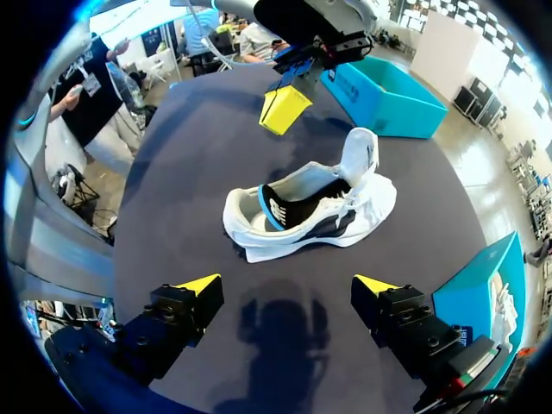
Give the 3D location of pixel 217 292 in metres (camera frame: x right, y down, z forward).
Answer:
(-0.042, 0.048, 0.094)

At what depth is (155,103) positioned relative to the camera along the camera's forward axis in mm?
1957

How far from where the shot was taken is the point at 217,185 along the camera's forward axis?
0.333 metres

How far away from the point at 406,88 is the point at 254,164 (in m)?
0.639

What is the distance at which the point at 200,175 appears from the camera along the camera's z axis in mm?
344

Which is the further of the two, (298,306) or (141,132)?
(141,132)

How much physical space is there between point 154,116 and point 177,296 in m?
0.702

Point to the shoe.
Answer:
[310, 211]

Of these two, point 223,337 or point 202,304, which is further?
point 223,337

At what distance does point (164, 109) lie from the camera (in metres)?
0.478

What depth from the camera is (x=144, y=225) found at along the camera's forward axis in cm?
29.0

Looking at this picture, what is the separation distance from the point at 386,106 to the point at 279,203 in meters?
0.346

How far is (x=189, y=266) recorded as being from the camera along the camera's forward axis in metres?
0.265

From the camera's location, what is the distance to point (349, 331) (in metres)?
0.229

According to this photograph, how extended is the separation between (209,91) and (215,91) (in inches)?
1.09

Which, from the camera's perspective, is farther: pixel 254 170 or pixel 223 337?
pixel 254 170

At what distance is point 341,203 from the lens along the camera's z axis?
210 millimetres

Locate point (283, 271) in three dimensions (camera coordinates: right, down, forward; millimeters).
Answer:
(-8, 92, 271)
